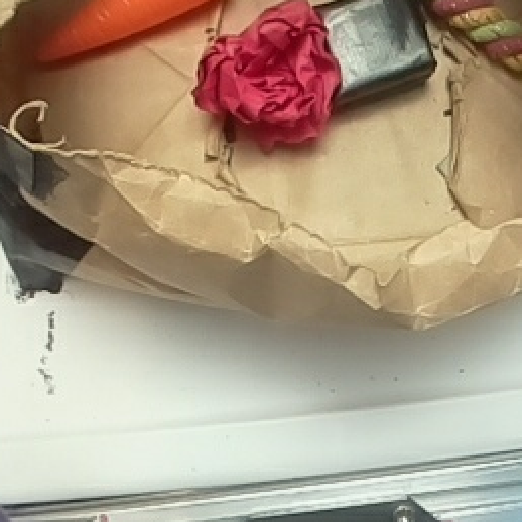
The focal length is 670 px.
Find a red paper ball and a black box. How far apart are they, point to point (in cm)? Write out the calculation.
Red paper ball: at (269, 75), depth ≈ 26.4 cm
Black box: at (377, 43), depth ≈ 27.9 cm
Difference in the image plane ≈ 5.0 cm
Depth difference = 27.9 − 26.4 = 1.5 cm
Distance = √(difference in the image plane² + depth difference²) = √(5.0² + 1.5²) = 5.2 cm
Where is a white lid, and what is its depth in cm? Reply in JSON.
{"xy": [313, 381], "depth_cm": 28.2}
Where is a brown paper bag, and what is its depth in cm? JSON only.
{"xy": [313, 261], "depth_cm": 18.2}
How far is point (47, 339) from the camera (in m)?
0.29
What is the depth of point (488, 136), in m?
0.29
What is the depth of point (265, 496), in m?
0.28
